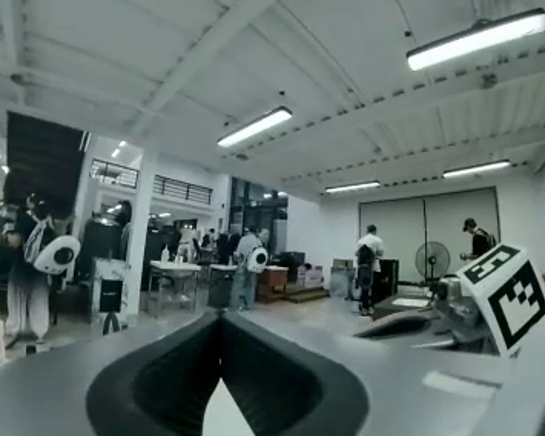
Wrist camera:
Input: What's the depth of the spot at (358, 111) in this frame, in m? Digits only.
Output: 2.889
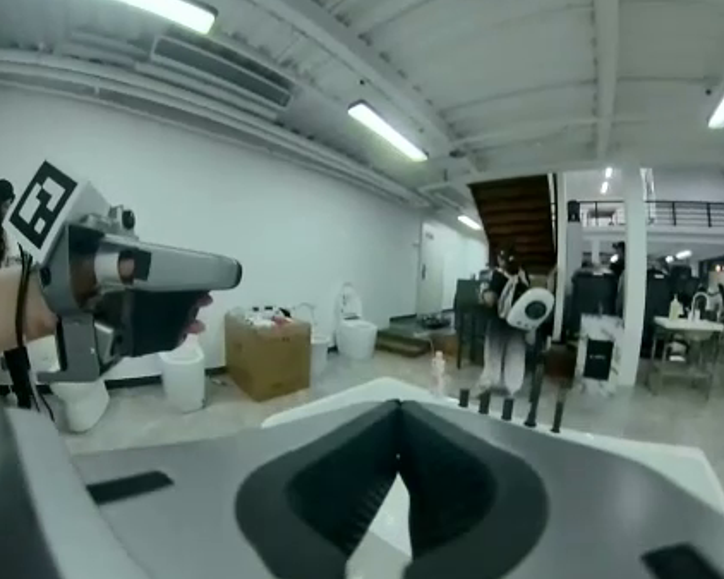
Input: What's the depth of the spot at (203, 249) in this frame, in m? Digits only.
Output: 2.584
